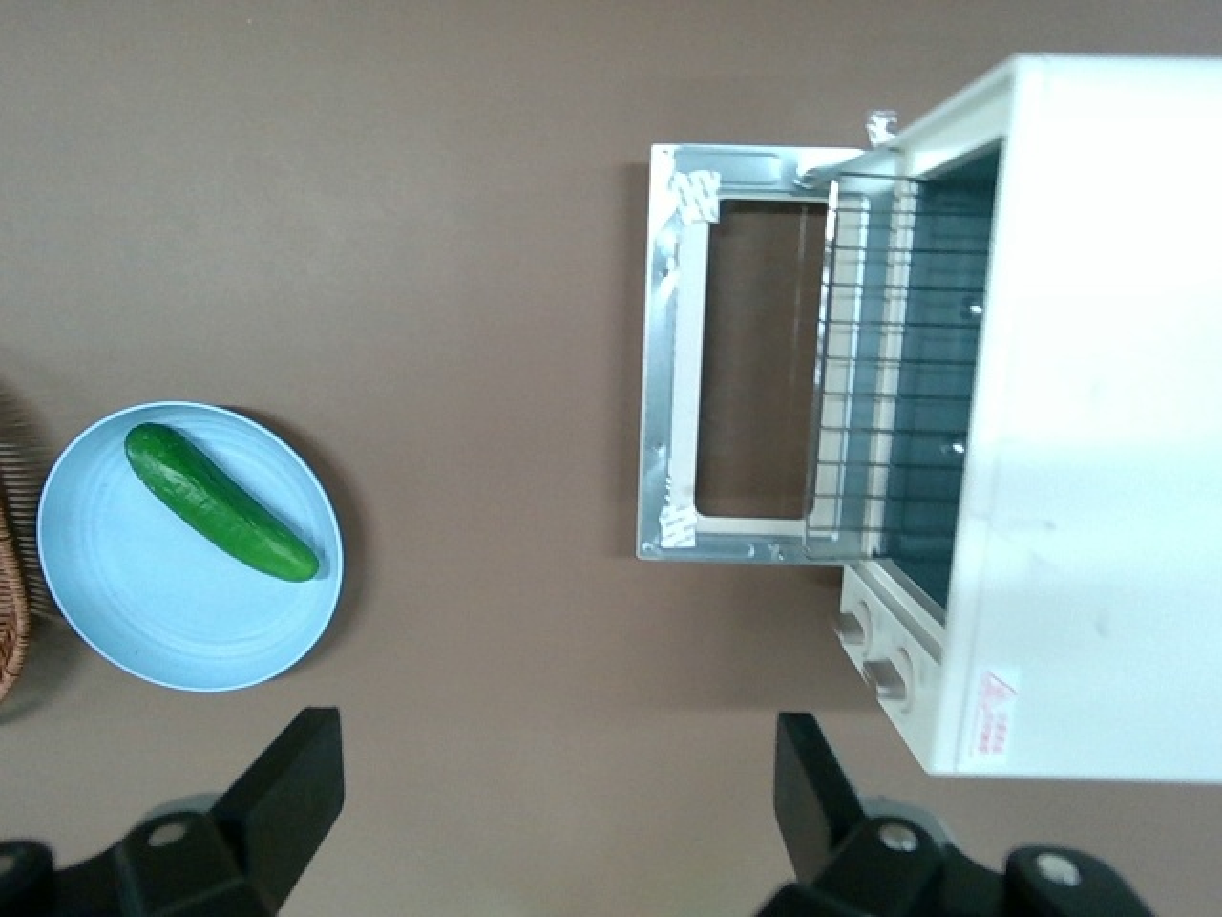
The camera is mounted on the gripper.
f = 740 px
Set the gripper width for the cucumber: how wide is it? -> around 42 mm
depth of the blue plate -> around 576 mm
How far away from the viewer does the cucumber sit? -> around 530 mm
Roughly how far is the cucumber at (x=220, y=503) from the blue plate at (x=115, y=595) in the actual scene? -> around 140 mm
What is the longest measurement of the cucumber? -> around 162 mm
